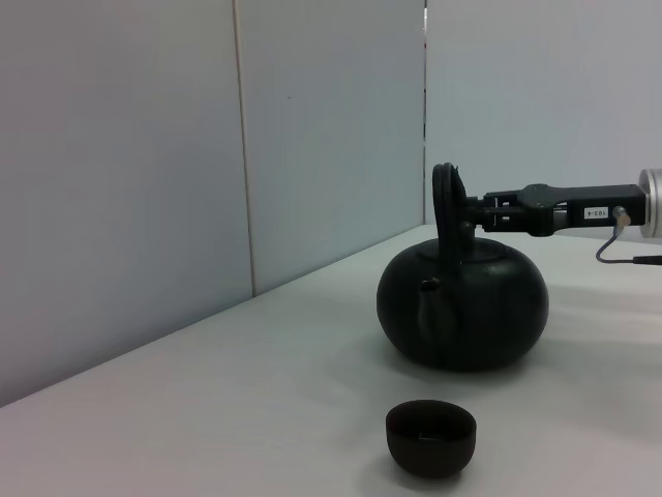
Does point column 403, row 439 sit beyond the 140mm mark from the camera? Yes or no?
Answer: Yes.
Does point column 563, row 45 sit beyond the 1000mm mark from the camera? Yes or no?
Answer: No.
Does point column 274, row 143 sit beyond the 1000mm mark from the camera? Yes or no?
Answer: No.
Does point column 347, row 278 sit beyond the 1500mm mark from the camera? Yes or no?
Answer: No.
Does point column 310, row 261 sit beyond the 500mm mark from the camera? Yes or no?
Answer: Yes.
